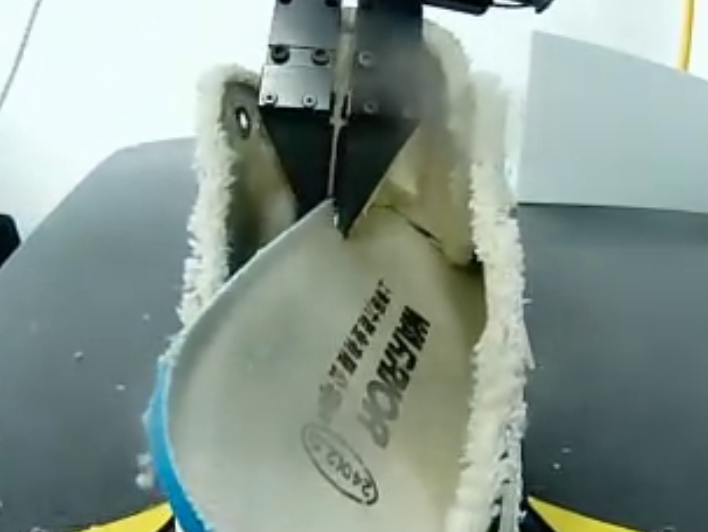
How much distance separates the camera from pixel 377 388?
0.335ft

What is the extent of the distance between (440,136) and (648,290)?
19.2 cm

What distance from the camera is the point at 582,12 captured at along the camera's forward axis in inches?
52.01

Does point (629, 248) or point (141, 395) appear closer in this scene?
point (141, 395)

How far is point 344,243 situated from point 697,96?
0.435m

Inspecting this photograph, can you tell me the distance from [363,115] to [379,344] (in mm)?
63

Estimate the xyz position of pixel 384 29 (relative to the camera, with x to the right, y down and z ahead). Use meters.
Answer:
(0.009, -0.071, 0.136)

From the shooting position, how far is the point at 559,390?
6.65 inches

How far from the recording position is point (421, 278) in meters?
0.132

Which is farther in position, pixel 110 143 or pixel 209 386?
pixel 110 143

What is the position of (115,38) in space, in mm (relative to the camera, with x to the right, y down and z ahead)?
(-714, -721, 1268)

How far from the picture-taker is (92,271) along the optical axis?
25.6cm

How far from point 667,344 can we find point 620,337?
0.086ft

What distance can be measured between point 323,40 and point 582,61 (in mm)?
293

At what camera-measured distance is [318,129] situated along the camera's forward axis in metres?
0.133

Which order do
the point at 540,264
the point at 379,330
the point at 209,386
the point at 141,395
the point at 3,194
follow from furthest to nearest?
the point at 3,194, the point at 540,264, the point at 141,395, the point at 379,330, the point at 209,386

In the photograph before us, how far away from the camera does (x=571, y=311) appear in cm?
22.5

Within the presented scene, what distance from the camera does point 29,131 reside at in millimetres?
1295

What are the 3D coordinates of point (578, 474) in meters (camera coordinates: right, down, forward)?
(0.070, 0.063, 0.131)

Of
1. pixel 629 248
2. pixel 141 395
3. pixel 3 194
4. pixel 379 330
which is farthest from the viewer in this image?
pixel 3 194

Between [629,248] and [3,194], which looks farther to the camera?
[3,194]

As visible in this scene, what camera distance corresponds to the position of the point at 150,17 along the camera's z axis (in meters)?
1.271

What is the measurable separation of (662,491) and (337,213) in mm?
131
